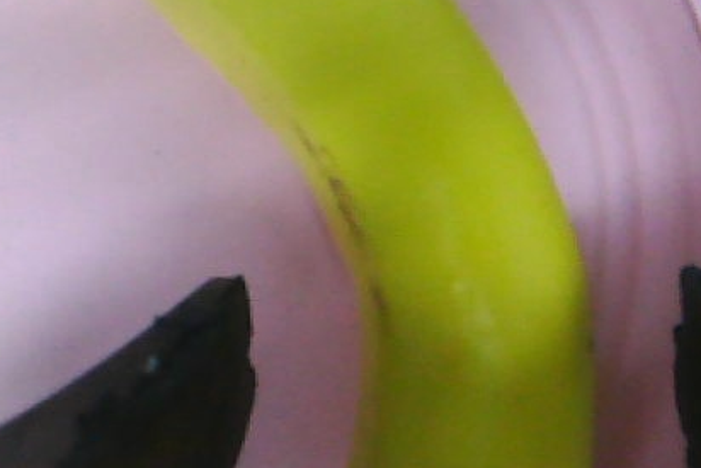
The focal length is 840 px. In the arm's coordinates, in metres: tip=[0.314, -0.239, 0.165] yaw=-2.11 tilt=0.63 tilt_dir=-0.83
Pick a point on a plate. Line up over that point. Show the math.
Plate: at (97, 176)
Spot straight below the gripper: (458, 372)
Error right in the picture ≈ -0.058 m
Error up in the picture ≈ 0.032 m
Picture right, in the arm's axes = (cos(yaw), sin(yaw)) = (cos(-2.11), sin(-2.11)) = (-0.513, -0.858)
Picture up, in the arm's axes = (-sin(yaw), cos(yaw)) = (0.858, -0.513)
Move = error right * picture right + error up * picture up = -0.058 * (-0.513, -0.858) + 0.032 * (0.858, -0.513) = (0.057, 0.033) m
Goal = tip + move = (0.314, -0.239) + (0.057, 0.033) = (0.371, -0.206) m
Length of the move = sqrt(0.057^2 + 0.033^2) = 0.066 m
Lined up before moving (within 0.02 m)? 0.066 >= 0.02, so no
